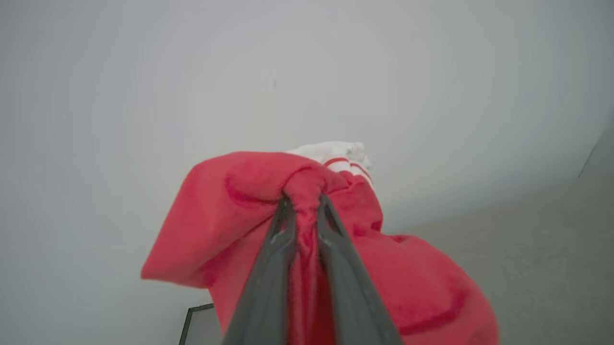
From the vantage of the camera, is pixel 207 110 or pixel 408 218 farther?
pixel 408 218

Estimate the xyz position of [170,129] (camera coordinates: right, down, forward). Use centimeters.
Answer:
(-27.3, -7.4, 47.1)

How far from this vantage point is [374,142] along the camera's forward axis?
504 mm

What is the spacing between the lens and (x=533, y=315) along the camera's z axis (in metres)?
0.332

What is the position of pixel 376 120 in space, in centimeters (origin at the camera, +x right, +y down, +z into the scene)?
(14.4, -9.2, 48.0)

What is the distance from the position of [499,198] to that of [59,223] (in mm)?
1108

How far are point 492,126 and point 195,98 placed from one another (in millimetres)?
619

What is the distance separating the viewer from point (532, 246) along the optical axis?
0.422 m

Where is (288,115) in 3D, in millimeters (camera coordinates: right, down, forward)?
(-34, -101, 470)

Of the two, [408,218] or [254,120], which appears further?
[408,218]

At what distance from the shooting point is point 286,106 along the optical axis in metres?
0.461

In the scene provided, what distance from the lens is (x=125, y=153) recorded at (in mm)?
491

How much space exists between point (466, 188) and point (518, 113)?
20.4 centimetres

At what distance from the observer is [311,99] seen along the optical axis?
1.500 feet

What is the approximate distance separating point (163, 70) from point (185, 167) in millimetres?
202

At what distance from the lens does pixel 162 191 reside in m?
0.543

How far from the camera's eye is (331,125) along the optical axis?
482 mm

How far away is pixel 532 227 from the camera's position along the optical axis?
45.7 centimetres

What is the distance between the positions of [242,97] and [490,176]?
2.021 ft

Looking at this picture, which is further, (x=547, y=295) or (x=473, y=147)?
(x=473, y=147)

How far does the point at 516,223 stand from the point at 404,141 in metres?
0.284
